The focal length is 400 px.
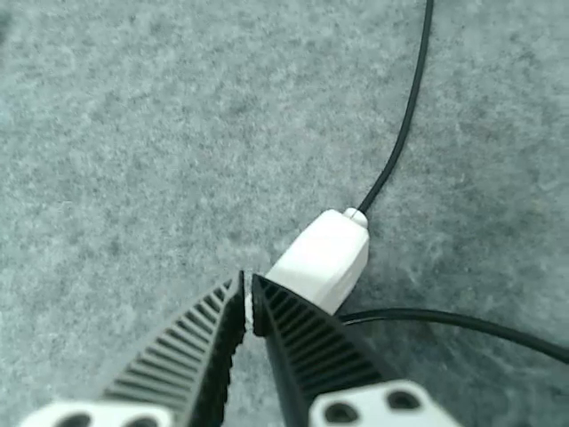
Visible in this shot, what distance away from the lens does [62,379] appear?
0.665ft

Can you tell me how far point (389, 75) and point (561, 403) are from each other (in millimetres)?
172

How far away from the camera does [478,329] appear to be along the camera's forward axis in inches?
6.63

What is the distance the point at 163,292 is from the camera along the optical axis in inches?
8.13

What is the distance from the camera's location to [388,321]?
0.176 metres

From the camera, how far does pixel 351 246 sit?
153 millimetres

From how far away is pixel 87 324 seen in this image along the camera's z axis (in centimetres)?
20.8

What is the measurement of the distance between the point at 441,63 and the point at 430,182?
0.068 m

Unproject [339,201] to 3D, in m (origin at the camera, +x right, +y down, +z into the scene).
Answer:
(0.032, -0.006, 0.208)

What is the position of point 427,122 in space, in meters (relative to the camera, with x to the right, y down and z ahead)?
(0.077, -0.046, 0.208)

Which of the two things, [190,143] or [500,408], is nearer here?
[500,408]

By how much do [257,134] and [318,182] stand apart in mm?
44

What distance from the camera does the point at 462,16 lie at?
8.75 inches

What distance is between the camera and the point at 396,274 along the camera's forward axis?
18.9 cm

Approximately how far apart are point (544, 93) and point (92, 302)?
255mm

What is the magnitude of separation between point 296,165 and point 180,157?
65 mm

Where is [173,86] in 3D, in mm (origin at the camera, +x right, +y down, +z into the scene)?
(-60, -73, 234)

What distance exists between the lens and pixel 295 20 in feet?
0.773

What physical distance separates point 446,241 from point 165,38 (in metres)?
0.195
